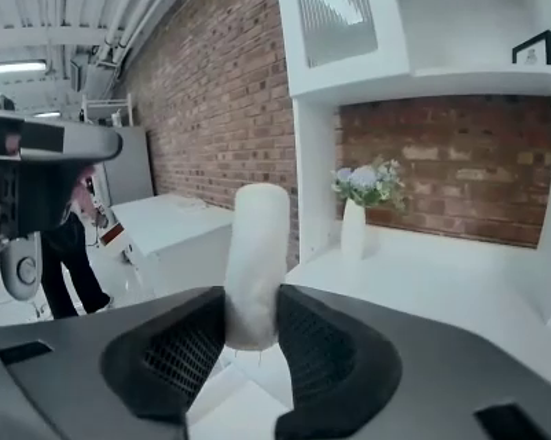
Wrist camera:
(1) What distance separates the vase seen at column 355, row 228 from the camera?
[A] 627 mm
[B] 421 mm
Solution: A
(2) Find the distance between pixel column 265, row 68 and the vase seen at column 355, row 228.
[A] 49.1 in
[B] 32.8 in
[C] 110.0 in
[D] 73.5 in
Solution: B
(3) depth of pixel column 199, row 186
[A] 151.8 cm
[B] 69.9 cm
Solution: A
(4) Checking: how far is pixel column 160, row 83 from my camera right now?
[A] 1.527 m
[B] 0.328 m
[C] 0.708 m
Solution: A
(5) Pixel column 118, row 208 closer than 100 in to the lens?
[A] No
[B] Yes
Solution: B
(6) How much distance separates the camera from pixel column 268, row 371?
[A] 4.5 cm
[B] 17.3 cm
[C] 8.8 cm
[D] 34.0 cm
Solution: D
